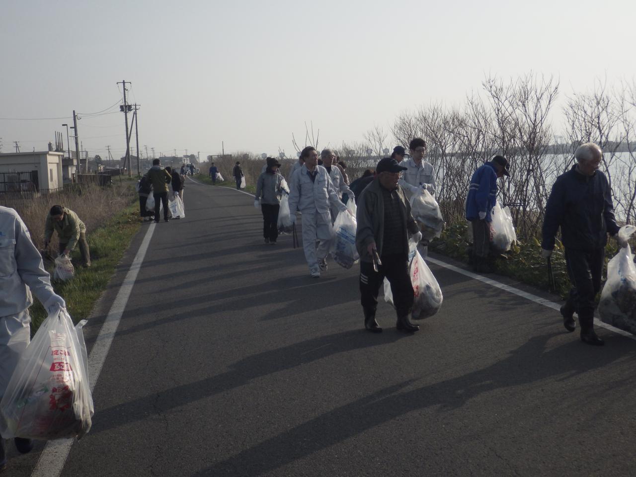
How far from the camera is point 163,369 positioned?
5500 mm

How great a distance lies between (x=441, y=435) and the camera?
402 centimetres

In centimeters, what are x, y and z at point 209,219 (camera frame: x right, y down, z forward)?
(-337, -58, 1969)

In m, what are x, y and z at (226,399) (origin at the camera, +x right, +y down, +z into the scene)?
(-0.69, 1.21, 4.77)

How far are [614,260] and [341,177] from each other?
682 centimetres

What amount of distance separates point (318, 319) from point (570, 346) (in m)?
2.59

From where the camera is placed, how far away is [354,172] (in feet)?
82.8

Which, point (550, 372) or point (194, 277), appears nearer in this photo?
point (550, 372)

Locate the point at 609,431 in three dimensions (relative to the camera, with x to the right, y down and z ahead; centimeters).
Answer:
(183, 121, 399)

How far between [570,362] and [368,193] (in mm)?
2379

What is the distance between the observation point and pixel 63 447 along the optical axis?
161 inches

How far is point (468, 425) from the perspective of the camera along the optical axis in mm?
4145

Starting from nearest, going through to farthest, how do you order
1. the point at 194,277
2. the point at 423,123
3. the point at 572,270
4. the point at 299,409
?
1. the point at 299,409
2. the point at 572,270
3. the point at 194,277
4. the point at 423,123

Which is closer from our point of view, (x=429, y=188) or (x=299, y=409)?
(x=299, y=409)

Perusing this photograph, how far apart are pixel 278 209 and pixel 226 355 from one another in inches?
305

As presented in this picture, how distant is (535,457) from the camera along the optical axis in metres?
3.68

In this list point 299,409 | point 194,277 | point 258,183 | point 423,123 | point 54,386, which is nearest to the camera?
point 54,386

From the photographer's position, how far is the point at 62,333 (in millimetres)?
3811

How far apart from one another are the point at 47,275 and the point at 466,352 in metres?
3.55

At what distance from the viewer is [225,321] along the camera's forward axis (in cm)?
708

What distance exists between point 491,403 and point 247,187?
34946mm

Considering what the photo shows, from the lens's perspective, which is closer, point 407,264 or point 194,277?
point 407,264

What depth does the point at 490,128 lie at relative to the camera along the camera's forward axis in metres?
13.3
